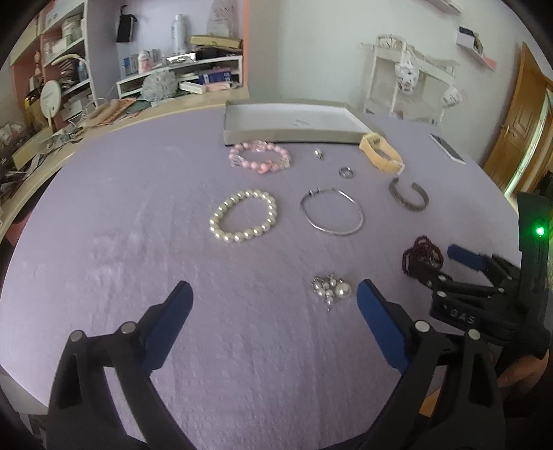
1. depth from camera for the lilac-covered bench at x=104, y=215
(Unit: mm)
The depth is 211 millimetres.
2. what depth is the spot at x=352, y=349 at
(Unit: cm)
13.9 centimetres or so.
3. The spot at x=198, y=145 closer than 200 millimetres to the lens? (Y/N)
N.
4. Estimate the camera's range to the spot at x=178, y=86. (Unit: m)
It's roughly 0.580 metres from the lens.
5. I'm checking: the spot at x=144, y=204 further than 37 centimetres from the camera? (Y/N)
N.
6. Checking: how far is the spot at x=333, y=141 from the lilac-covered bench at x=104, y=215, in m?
Around 0.371 metres.
